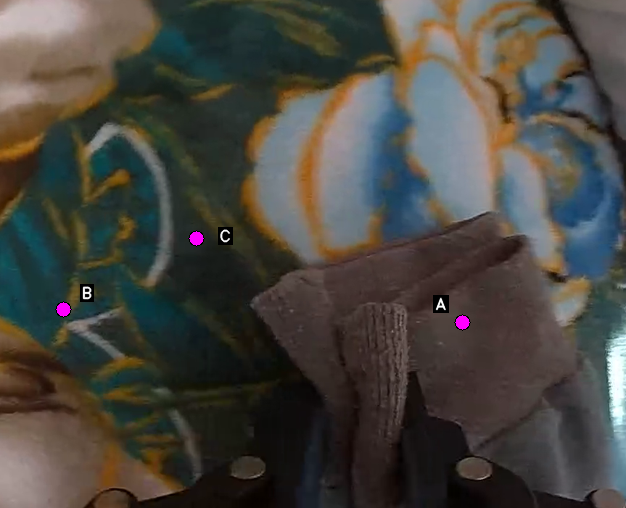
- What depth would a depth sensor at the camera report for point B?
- 0.090 m.
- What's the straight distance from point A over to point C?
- 0.077 m.
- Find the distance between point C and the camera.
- 0.105 m.
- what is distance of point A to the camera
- 0.123 m.
